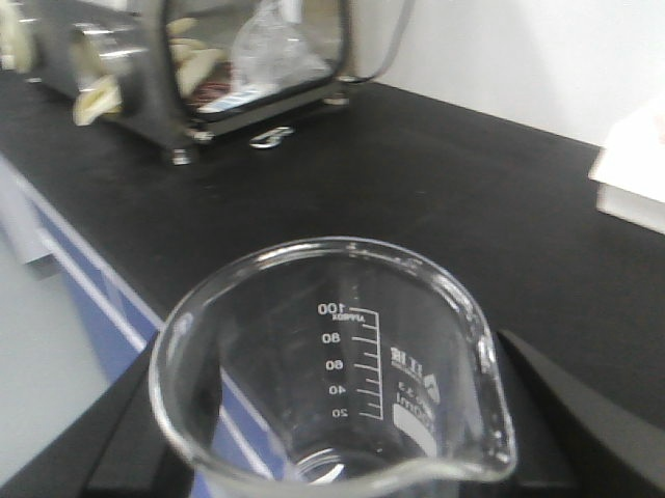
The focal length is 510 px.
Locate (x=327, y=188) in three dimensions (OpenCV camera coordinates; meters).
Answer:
(-0.005, -0.064, 0.766)

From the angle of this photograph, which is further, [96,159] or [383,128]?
[383,128]

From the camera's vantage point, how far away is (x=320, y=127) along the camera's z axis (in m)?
0.96

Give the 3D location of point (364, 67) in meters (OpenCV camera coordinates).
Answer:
(0.076, -0.378, 1.187)

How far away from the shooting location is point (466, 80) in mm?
1012

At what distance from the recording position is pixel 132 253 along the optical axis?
0.64m

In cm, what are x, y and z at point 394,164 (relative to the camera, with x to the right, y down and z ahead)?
(10.2, -10.8, 82.9)

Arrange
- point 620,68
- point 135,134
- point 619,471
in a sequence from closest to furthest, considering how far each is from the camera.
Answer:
1. point 619,471
2. point 620,68
3. point 135,134

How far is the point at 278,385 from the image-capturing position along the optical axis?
0.470 feet

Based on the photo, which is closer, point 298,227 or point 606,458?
point 606,458

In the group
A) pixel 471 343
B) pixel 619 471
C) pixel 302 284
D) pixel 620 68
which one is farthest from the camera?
pixel 620 68

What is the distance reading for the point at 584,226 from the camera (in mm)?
659

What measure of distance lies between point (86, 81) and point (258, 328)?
879 mm

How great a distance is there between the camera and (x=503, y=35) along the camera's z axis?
0.92m

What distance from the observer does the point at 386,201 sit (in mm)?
731

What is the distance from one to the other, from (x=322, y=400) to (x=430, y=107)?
95.7cm

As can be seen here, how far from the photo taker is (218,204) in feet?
2.41

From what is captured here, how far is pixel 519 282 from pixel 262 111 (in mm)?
526

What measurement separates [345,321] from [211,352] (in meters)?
0.04

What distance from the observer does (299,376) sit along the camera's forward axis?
14.6 cm

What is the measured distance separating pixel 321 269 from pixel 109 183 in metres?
0.75

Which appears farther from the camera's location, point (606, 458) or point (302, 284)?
point (302, 284)

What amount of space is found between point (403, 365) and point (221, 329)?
0.05 meters
